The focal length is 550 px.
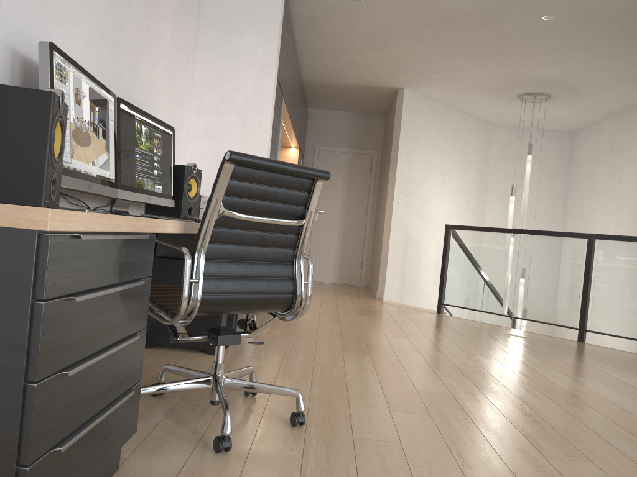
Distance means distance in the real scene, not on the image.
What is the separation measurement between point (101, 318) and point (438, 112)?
684cm

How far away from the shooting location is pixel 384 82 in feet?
22.3

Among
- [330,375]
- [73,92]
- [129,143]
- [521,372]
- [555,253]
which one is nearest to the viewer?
[73,92]

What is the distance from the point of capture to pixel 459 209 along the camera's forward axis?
26.4ft

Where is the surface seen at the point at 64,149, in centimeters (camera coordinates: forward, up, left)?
(172, 28, 79)

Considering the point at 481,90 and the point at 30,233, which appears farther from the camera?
the point at 481,90

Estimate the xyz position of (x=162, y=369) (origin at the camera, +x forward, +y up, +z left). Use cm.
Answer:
(231, -55, 65)

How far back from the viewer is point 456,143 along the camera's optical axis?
310 inches

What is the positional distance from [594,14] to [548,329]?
213 inches

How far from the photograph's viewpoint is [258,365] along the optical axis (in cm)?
303

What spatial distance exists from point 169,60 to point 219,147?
0.75 metres

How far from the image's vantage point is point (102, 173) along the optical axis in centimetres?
226

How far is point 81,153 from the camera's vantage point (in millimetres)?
2031

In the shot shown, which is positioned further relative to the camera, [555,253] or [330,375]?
[555,253]

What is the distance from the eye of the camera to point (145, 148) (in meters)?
2.78

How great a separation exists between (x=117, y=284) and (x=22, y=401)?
1.35 ft

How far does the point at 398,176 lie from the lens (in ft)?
23.0

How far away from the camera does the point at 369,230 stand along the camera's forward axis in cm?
857

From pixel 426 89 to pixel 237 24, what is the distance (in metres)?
3.51

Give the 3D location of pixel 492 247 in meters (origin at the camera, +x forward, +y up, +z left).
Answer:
(5.76, -0.09, -1.82)

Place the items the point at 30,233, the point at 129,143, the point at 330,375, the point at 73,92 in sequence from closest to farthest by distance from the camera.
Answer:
1. the point at 30,233
2. the point at 73,92
3. the point at 129,143
4. the point at 330,375

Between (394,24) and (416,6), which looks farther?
(394,24)

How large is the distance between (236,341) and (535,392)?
183 centimetres
